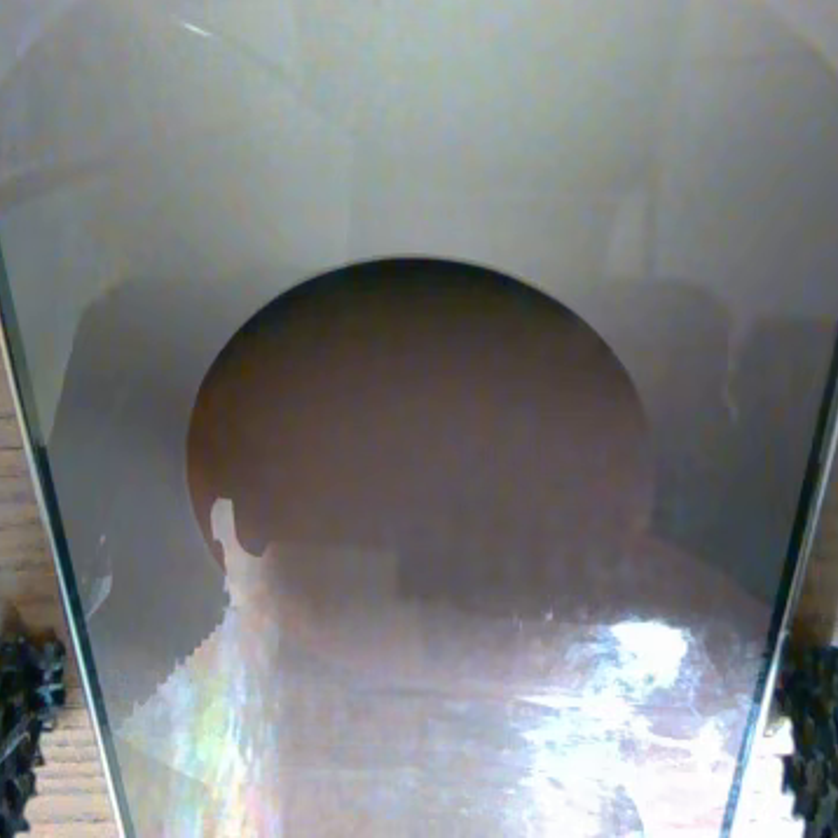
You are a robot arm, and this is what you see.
jaw alignment to the phone at <431, 251>: right 0 cm, up 5 cm
